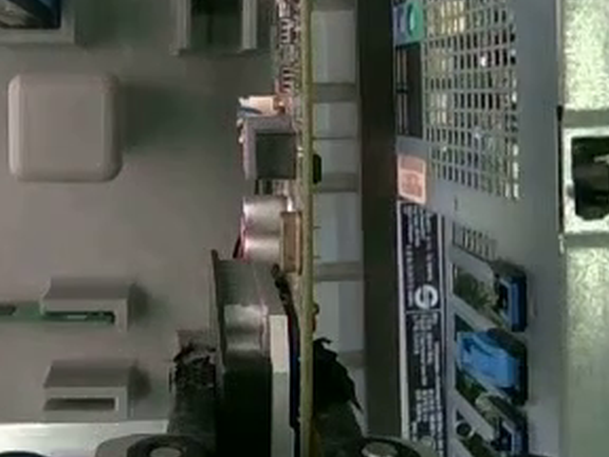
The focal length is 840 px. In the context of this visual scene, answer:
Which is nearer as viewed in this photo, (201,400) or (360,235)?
(201,400)

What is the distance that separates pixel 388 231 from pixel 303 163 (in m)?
0.221

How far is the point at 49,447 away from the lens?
1.214 ft

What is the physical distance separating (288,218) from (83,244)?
227 mm

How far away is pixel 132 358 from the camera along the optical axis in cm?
36.6

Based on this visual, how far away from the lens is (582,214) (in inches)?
8.26

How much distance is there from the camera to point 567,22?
20.1 cm

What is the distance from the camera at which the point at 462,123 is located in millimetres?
277

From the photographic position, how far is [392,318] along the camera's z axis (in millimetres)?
367

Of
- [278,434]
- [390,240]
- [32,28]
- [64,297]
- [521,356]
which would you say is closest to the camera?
[278,434]

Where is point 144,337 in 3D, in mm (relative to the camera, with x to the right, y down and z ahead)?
(-70, 47, 365)

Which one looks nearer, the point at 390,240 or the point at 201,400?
the point at 201,400

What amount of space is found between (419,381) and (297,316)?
0.239 metres

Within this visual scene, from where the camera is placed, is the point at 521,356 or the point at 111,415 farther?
the point at 111,415

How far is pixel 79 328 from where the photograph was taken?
0.333m

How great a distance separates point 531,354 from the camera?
23.2cm

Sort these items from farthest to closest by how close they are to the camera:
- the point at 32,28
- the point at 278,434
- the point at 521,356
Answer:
the point at 32,28 > the point at 521,356 > the point at 278,434

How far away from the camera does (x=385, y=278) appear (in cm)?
36.4

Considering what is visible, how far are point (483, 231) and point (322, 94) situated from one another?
0.129 meters

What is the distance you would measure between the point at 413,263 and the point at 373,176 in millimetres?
41

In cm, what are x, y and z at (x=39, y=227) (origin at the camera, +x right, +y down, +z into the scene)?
(-11.4, 0.0, 35.1)

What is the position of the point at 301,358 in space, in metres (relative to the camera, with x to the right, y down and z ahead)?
(-0.001, 0.021, 0.137)

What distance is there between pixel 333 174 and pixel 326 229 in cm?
2.5
